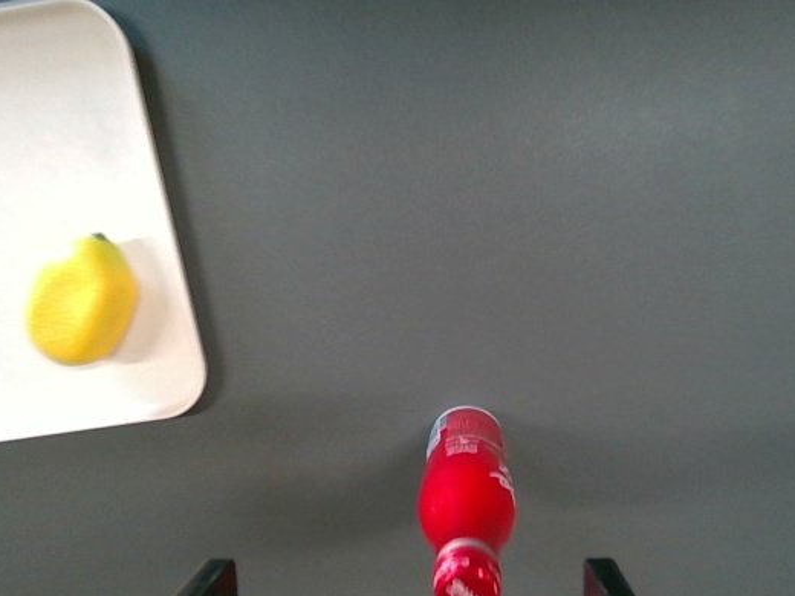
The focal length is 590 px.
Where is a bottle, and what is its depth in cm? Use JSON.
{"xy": [467, 505], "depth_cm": 25.9}
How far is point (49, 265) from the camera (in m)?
0.348
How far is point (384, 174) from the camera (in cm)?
37.3
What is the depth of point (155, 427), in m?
0.407
